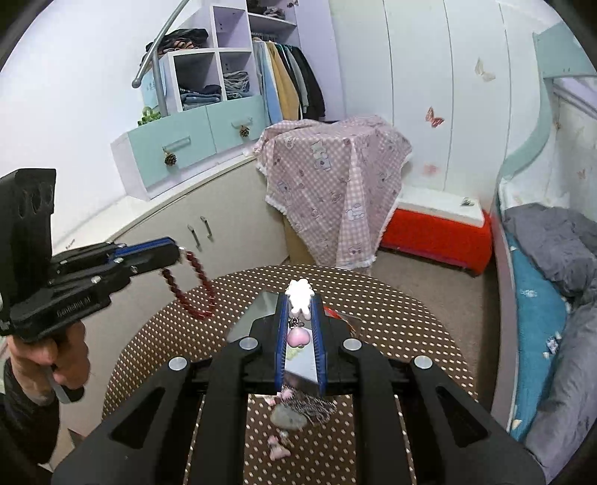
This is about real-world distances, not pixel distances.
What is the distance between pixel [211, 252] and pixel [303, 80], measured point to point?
112.1 centimeters
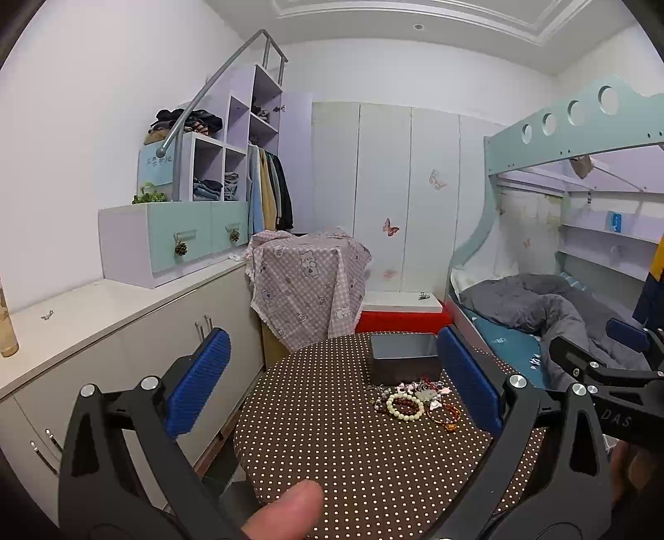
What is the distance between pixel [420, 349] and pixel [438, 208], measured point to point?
157.2 centimeters
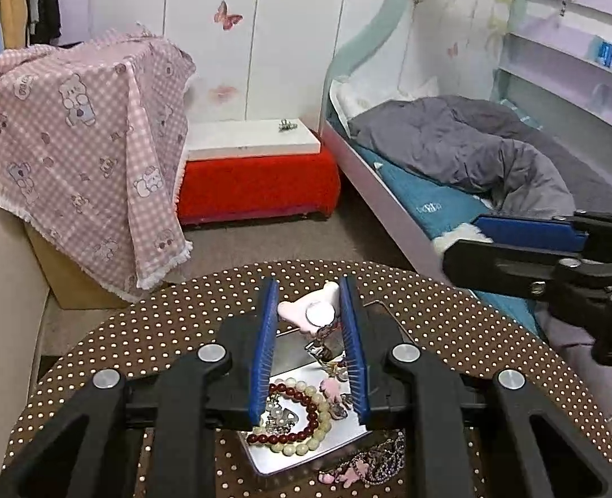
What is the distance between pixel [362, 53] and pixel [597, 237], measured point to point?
162.3 centimeters
